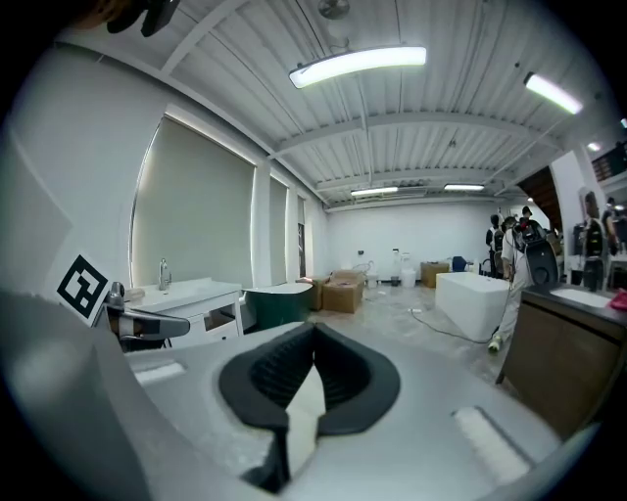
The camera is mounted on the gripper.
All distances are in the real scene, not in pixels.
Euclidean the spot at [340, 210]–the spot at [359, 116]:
9.8 ft.
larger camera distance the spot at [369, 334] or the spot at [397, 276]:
The spot at [397, 276].
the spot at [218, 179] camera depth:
5.0 ft.
